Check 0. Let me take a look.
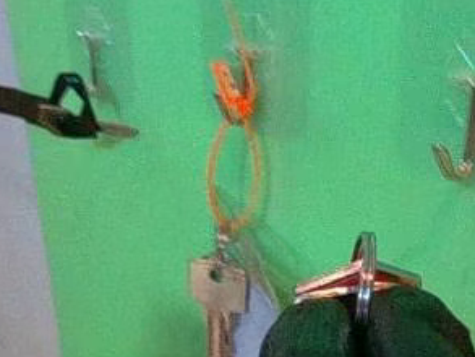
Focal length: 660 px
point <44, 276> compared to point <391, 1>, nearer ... Point <391, 1>.
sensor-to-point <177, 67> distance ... 24.9 centimeters.
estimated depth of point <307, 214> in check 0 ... 20.9 centimeters.
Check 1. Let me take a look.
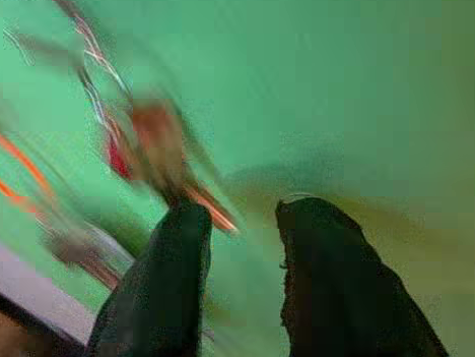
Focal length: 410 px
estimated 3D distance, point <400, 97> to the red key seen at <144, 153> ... 6.3 centimeters.
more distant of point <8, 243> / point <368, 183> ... Point <8, 243>.
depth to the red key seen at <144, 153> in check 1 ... 10.4 centimeters.
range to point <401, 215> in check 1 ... 8.4 centimeters.
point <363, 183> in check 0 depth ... 18.7 centimeters.
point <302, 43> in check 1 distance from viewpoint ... 6.8 centimeters.
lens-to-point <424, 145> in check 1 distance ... 7.1 centimeters.
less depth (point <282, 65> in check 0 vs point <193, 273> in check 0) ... Point <282, 65> in check 0.
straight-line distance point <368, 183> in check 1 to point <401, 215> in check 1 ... 0.9 centimeters.
